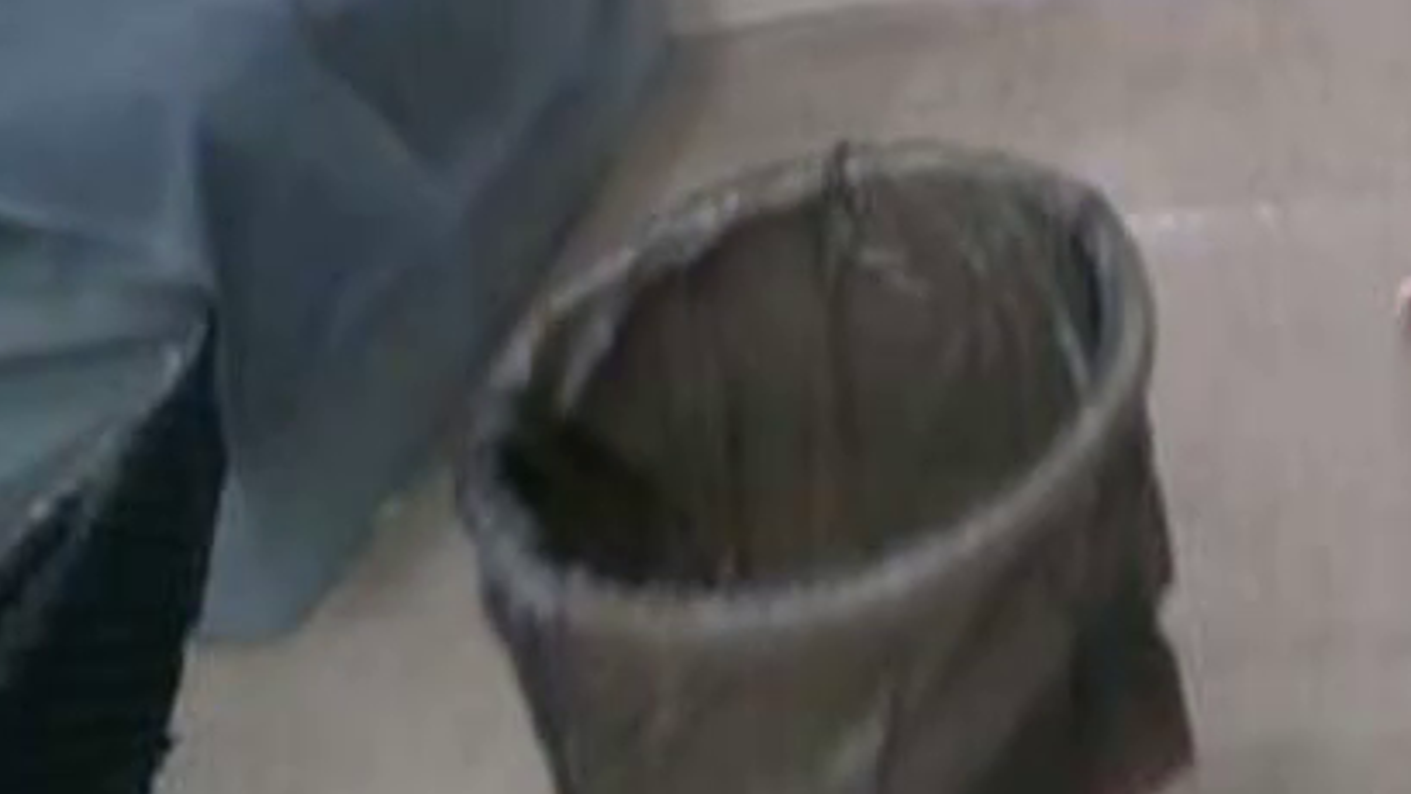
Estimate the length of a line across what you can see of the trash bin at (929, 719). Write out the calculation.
Physical size ~ 19.9 cm
Edge pixels: (545, 754), (1180, 697)
Apparent size = sqrt((1180 - 545)**2 + (754 - 697)**2) = 638 px
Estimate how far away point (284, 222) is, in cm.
92.1
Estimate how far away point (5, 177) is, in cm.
88.2
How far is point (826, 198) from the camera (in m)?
0.632
